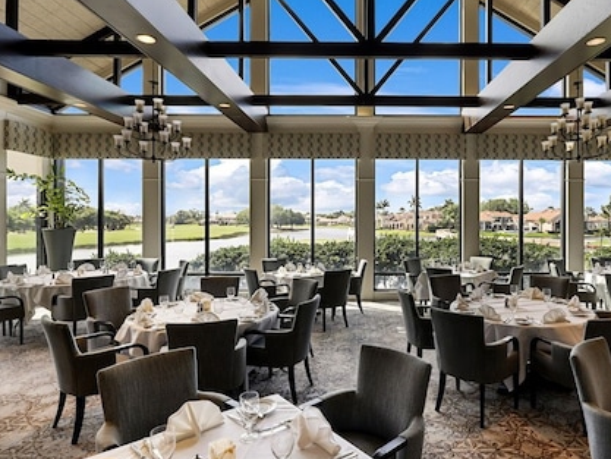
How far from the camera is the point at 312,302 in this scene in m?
3.96

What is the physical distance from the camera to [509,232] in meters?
8.21

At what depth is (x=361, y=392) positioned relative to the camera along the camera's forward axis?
238 cm

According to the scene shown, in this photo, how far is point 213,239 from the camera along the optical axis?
9083 millimetres

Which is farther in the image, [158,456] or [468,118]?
[468,118]

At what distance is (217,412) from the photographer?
2008mm

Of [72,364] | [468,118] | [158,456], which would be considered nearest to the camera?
[158,456]

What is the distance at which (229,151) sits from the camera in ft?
28.1

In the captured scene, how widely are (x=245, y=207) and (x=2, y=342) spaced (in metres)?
4.31

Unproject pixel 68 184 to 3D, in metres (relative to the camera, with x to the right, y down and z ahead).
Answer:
(-4.58, -0.92, 8.87)

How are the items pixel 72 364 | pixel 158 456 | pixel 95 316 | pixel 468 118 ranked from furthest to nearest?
pixel 468 118
pixel 95 316
pixel 72 364
pixel 158 456

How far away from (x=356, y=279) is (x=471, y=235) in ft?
9.31

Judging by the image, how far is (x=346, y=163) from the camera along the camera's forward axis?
8.61 meters

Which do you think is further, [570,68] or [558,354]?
[570,68]

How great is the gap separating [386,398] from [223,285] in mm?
3985

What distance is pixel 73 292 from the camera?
5751mm

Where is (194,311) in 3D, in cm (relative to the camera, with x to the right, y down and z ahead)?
(-111, 83, 449)

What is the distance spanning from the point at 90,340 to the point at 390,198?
5.88 m

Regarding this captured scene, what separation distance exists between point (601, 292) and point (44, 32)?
9446mm

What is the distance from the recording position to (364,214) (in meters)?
8.45

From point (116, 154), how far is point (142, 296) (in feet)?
13.4

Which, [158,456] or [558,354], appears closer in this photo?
[158,456]

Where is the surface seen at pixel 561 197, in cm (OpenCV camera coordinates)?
(538, -67, 797)
